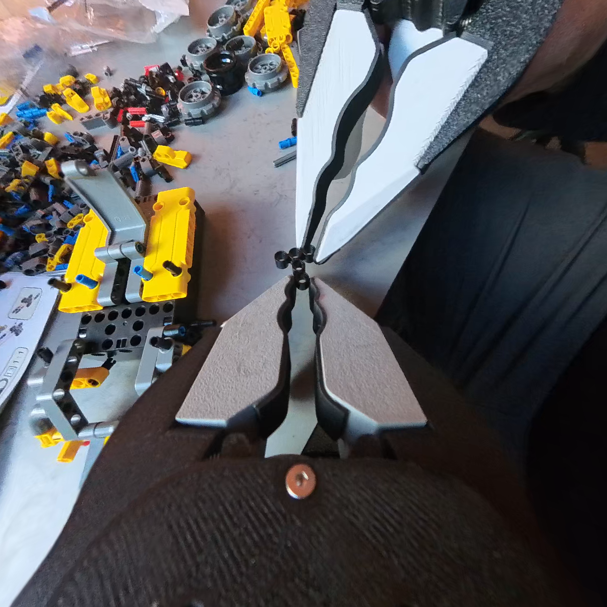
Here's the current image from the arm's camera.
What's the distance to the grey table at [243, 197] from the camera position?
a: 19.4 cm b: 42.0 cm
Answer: a
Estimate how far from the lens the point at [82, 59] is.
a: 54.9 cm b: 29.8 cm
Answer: b
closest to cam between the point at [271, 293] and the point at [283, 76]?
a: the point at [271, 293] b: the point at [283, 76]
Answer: a
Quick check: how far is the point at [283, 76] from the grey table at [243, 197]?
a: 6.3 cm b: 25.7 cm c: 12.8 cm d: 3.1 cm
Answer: c
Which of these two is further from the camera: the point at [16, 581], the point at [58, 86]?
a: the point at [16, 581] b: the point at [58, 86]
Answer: b
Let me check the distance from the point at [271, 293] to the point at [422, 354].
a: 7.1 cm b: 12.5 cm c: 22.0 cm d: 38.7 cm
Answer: c
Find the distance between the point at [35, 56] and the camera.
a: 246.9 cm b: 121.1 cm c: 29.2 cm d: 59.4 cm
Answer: c
